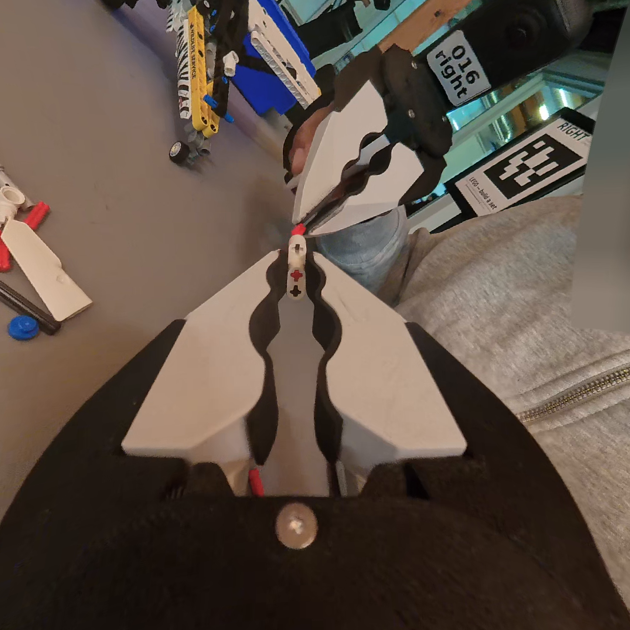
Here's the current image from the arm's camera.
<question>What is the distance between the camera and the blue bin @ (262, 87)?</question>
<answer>I'd say 464 mm.</answer>
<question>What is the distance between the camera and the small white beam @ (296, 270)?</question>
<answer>I'd say 138 mm.</answer>
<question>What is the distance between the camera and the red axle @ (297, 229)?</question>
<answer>I'd say 155 mm.</answer>
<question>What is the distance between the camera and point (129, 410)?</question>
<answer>I'd say 71 mm.</answer>
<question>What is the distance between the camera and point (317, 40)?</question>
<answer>I'd say 1796 mm.</answer>
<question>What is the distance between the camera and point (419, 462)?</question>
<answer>I'd say 66 mm.</answer>
